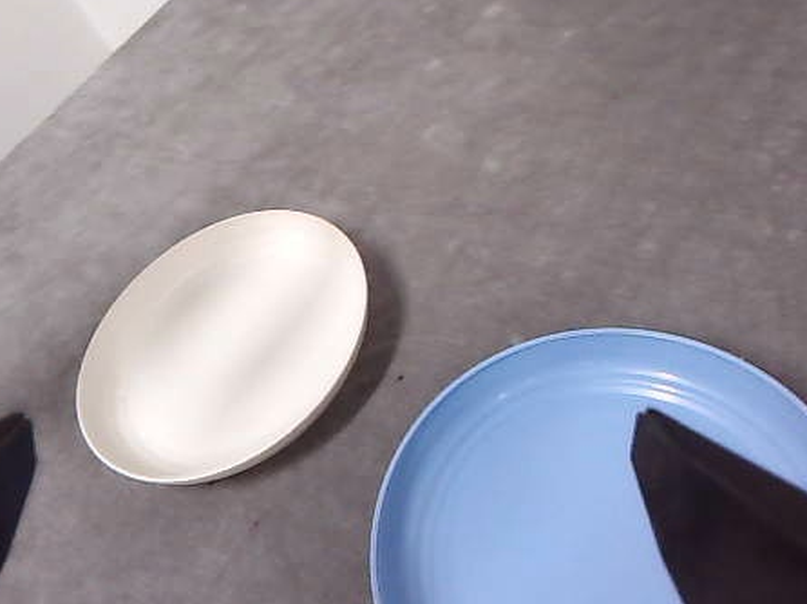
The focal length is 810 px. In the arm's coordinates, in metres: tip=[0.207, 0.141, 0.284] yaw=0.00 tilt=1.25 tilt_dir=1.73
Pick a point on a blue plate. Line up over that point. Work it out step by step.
Blue plate: pixel (518, 565)
Where the gripper would land: below the picture
Error right in the picture ≈ -0.026 m
Error up in the picture ≈ 0.103 m
Picture right, in the arm's axes = (cos(yaw), sin(yaw)) = (cos(0.00), sin(0.00)) = (1.000, 0.000)
Picture up, in the arm's axes = (-sin(yaw), cos(yaw)) = (0.000, 1.000)
Move = error right * picture right + error up * picture up = -0.026 * (1.000, 0.000) + 0.103 * (0.000, 1.000) = (-0.026, 0.103) m
New position = tip + move = (0.207, 0.141) + (-0.026, 0.103) = (0.181, 0.244) m
Length of the move = sqrt((-0.026)^2 + 0.103^2) = 0.106 m
Lined up before moving (within 0.02 m)? 0.106 >= 0.02, so no
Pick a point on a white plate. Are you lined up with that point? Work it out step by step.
White plate: pixel (228, 344)
Where the gripper would land: below the picture
Error right in the picture ≈ -0.183 m
Error up in the picture ≈ 0.275 m
Picture right, in the arm's axes = (cos(yaw), sin(yaw)) = (cos(0.00), sin(0.00)) = (1.000, 0.000)
Picture up, in the arm's axes = (-sin(yaw), cos(yaw)) = (0.000, 1.000)
Move = error right * picture right + error up * picture up = -0.183 * (1.000, 0.000) + 0.275 * (0.000, 1.000) = (-0.183, 0.275) m
New position = tip + move = (0.207, 0.141) + (-0.183, 0.275) = (0.024, 0.416) m
Length of the move = sqrt((-0.183)^2 + 0.275^2) = 0.330 m
Lined up (within 0.02 m)? 0.330 >= 0.02, so no
